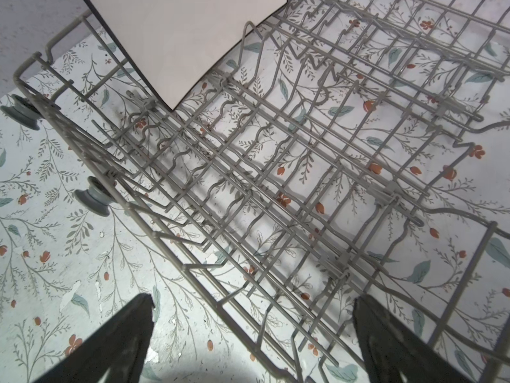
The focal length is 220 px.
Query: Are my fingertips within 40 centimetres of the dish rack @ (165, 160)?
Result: Yep
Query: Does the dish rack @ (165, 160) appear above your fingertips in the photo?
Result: Yep
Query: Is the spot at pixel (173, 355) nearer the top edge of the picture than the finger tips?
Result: Nope
